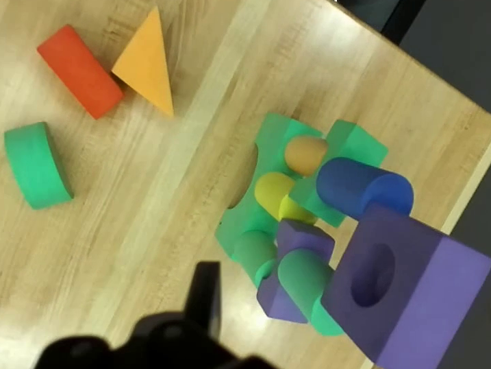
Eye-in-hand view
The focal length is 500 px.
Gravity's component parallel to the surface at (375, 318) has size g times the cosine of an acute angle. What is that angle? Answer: approximately 0 deg
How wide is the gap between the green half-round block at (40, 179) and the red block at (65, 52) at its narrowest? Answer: approximately 4 centimetres
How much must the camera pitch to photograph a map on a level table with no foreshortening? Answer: approximately 21 deg
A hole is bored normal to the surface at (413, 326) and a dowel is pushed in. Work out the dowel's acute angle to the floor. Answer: approximately 85 deg
